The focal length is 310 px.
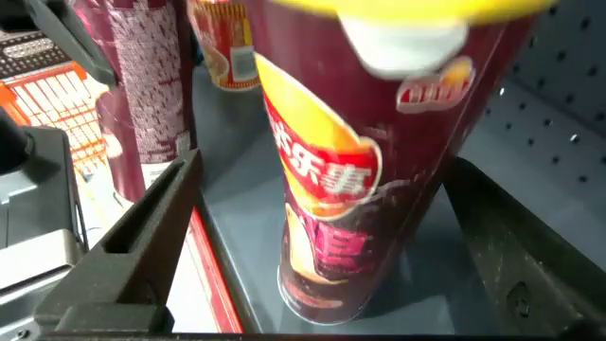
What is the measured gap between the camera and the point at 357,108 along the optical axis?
2.59 inches

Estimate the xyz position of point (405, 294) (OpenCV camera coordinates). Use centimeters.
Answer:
(7.4, 8.9, 22.0)

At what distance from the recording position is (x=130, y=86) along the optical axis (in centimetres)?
15.9

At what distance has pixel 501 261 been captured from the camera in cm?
8.6

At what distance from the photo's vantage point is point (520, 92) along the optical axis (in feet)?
0.964

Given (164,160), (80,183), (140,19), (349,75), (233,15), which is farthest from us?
(80,183)

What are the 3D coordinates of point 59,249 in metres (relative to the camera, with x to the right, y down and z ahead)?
(-0.269, 0.089, 0.340)

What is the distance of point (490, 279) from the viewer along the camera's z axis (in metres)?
0.090

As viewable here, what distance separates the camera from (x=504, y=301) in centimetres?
8.5

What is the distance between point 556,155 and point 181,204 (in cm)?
33.2

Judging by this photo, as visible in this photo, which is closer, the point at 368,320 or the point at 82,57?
the point at 82,57

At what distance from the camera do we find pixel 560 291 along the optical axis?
6.7 centimetres

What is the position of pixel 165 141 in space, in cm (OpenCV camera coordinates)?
(-8.3, -1.7, 18.9)

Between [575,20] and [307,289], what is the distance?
29.7 centimetres

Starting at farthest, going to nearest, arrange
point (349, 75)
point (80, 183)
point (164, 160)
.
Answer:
point (80, 183) > point (164, 160) > point (349, 75)

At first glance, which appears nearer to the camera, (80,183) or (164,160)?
(164,160)

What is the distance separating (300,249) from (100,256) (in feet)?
0.240

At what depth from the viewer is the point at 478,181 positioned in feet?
0.324

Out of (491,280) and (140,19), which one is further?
(140,19)

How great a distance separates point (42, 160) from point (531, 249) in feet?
1.721

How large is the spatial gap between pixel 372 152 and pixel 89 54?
0.151m

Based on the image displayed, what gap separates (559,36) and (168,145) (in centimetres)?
32.0

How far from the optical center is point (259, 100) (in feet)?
1.077
